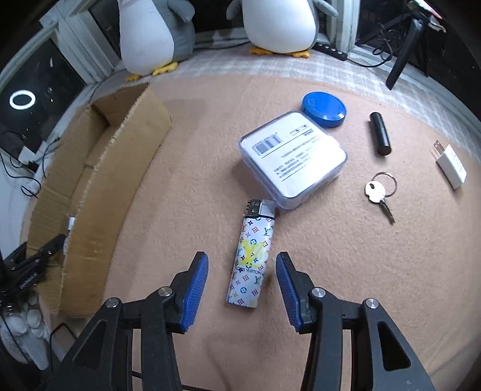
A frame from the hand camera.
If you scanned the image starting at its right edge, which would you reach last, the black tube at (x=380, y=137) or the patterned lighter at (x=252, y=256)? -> the patterned lighter
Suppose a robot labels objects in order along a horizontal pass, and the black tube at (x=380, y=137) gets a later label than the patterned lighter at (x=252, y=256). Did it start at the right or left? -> left
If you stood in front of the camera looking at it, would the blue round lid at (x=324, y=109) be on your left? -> yes
